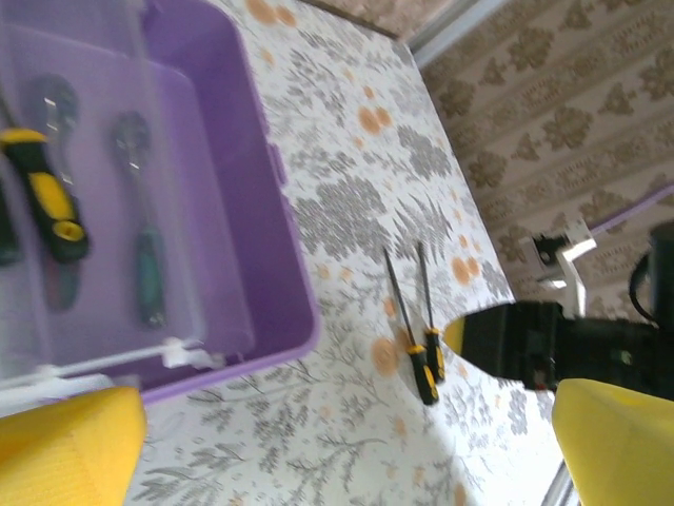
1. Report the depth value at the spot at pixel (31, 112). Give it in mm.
251
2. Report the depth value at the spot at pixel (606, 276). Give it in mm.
608
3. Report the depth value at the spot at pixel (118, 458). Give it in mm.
85
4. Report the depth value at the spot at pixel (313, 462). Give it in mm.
313
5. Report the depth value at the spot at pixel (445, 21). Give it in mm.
695
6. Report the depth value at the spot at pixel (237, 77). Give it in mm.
312
